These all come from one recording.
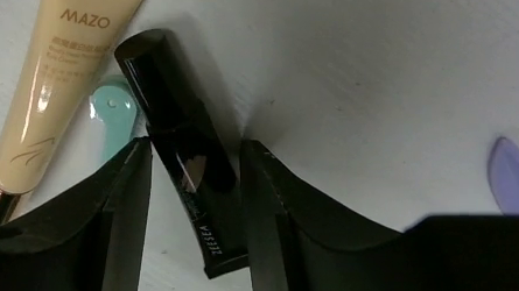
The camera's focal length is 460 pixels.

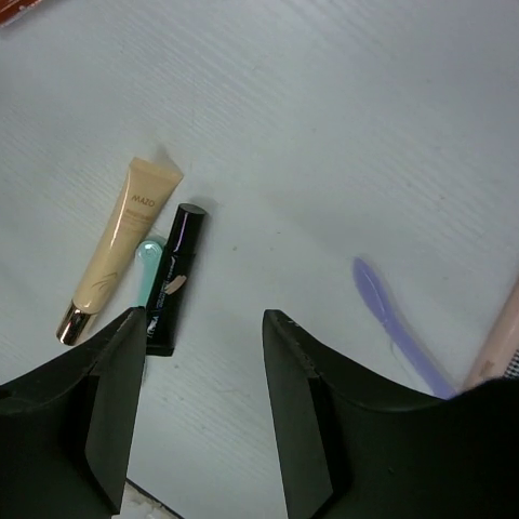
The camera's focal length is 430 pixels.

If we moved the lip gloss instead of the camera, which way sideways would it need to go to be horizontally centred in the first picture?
Right
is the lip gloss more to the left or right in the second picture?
Left
